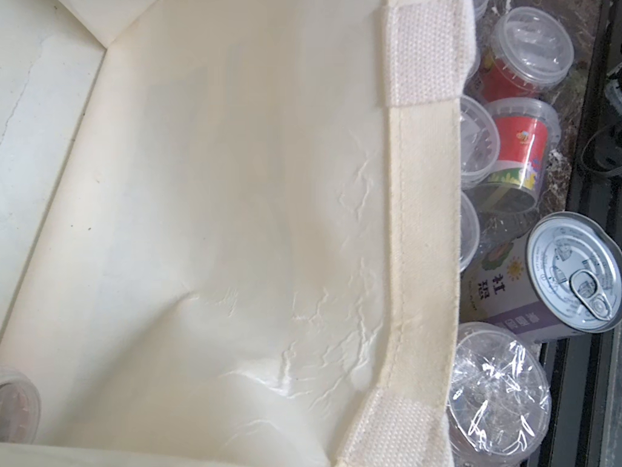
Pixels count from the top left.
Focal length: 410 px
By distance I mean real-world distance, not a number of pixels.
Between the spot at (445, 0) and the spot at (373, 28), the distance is 3 cm.
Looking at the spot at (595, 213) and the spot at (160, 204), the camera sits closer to the spot at (160, 204).
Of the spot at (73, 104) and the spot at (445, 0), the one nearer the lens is the spot at (445, 0).
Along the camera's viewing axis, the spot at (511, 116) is 34 cm out.
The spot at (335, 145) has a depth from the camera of 16 cm.
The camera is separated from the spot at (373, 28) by 15 cm.
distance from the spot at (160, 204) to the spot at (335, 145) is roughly 14 cm
